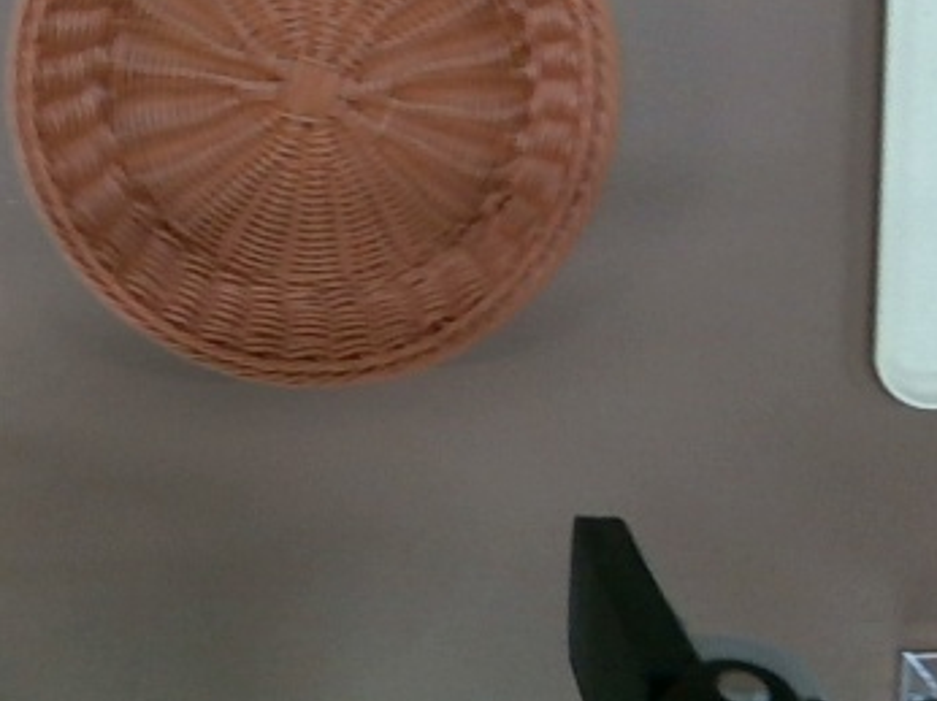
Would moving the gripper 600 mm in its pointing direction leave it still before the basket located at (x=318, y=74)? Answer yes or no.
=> No
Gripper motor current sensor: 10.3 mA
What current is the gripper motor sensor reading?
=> The gripper motor current sensor reads 10.3 mA.
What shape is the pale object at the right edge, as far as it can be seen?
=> Long and straight-sided with a rounded corner
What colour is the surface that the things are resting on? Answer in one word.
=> Grey
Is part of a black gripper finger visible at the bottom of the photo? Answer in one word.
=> Yes
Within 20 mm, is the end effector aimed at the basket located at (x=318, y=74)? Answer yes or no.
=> No
